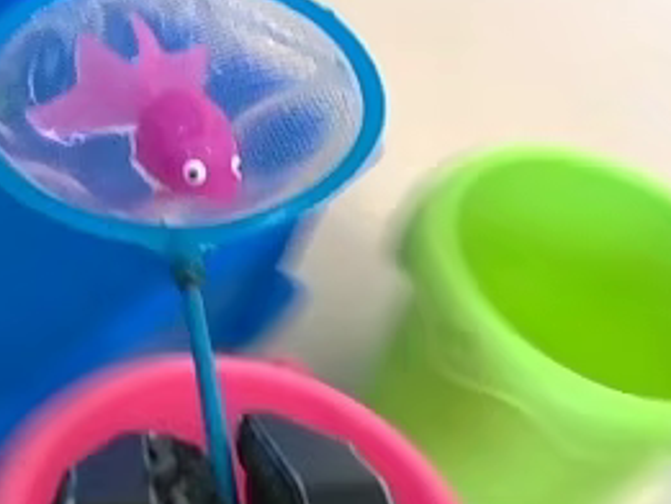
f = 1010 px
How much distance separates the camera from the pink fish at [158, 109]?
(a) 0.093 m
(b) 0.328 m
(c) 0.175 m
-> (c)
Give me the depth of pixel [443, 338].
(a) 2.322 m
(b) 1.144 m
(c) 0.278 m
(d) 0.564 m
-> (c)
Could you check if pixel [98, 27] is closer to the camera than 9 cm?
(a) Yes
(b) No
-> (b)
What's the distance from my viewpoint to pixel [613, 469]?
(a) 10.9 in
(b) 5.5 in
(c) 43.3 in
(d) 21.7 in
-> (a)
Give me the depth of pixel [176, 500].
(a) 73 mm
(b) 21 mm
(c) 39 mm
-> (a)
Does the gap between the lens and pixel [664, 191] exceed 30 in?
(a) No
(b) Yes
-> (a)
